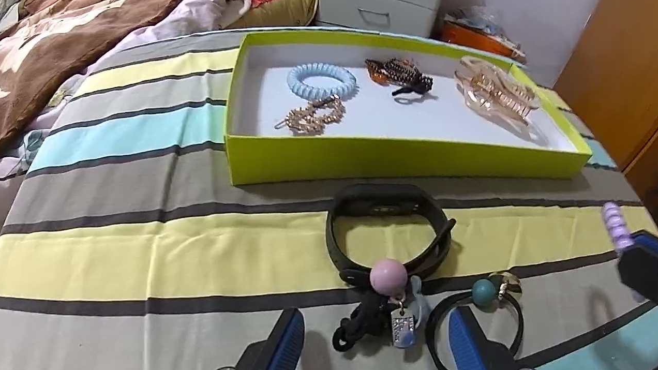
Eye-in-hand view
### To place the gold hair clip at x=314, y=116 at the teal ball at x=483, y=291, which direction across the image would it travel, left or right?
Right

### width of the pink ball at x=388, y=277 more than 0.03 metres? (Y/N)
N

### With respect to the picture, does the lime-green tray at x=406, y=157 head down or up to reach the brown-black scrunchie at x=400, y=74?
Up

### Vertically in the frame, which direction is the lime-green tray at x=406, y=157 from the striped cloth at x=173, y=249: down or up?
Up

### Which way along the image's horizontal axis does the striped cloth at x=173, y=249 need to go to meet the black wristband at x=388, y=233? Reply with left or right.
Right

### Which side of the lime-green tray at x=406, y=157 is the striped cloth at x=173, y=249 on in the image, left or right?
Left

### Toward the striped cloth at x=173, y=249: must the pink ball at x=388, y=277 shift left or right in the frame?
Left

